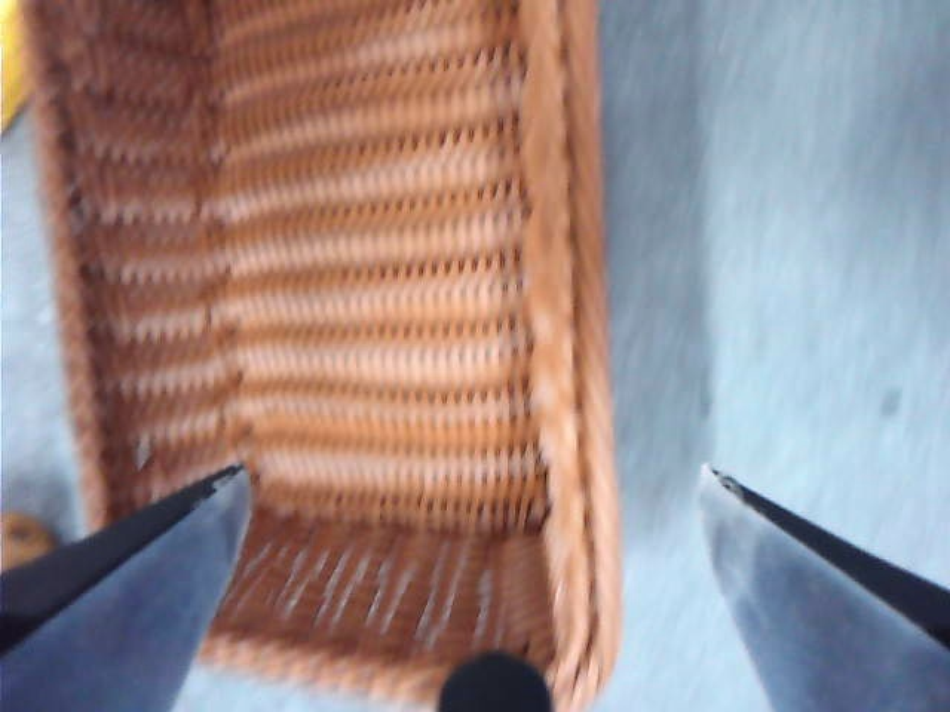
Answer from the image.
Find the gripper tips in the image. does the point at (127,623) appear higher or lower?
Lower.
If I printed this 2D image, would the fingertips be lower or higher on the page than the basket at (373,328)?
Lower.
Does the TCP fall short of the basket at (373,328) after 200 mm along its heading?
No.
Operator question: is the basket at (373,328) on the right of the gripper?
No.
